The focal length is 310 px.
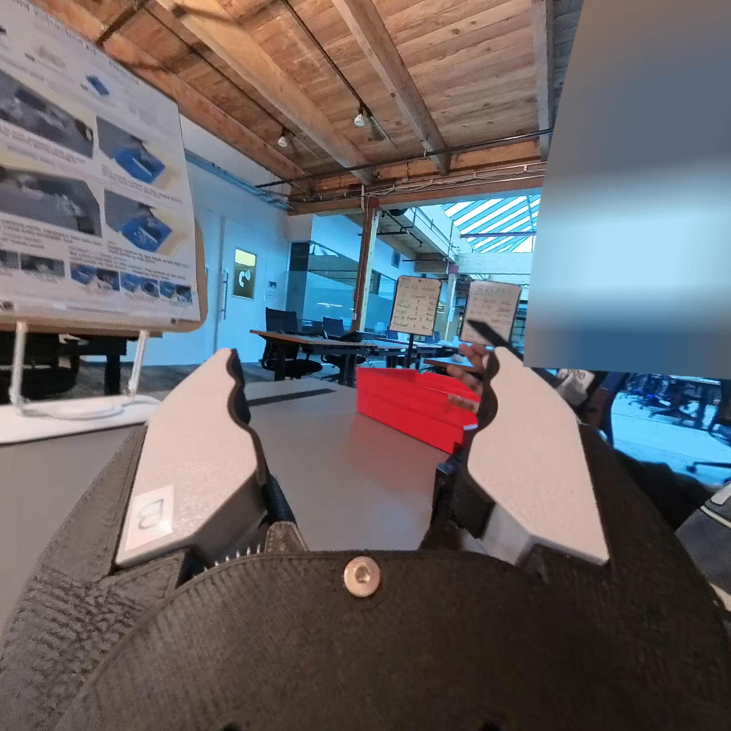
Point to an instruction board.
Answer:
(99, 206)

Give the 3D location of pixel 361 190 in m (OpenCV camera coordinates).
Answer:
(-0.059, -2.844, 4.996)

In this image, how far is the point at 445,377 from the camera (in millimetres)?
756

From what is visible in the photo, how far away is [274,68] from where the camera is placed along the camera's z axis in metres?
3.126

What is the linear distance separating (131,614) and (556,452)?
90mm

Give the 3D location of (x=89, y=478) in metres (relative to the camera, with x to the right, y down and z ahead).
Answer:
(-0.286, 0.117, 0.318)

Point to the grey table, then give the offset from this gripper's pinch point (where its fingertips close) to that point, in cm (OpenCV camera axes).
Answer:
(348, 455), offset (-2.5, 14.5, 31.9)

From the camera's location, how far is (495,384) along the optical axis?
0.323ft

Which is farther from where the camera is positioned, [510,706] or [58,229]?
[58,229]

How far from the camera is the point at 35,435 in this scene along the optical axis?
0.386 metres

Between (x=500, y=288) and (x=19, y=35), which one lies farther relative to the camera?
(x=500, y=288)

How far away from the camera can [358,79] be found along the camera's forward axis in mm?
3195

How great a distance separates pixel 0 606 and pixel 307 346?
262.5 cm

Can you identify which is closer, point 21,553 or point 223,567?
point 223,567

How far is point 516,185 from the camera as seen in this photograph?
3.886m

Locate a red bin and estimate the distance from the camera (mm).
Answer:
(403, 399), 585 mm

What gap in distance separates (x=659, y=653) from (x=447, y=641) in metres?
0.031

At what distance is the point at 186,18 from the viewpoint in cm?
247.1

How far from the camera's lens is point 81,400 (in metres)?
0.535

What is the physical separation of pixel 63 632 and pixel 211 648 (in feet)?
0.083
